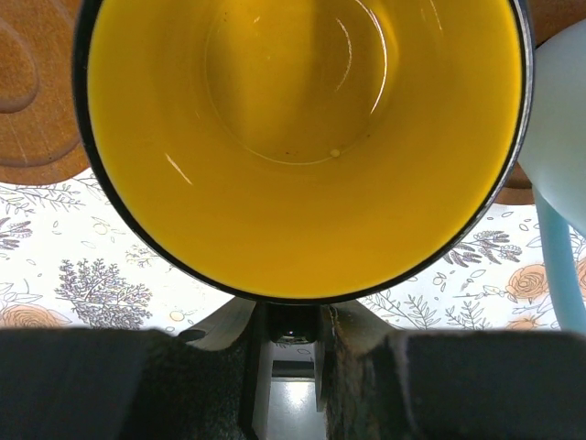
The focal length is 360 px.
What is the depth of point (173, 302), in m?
0.223
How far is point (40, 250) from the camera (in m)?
0.205
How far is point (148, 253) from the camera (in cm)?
20.5
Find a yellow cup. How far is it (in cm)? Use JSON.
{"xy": [299, 150], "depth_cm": 14.6}
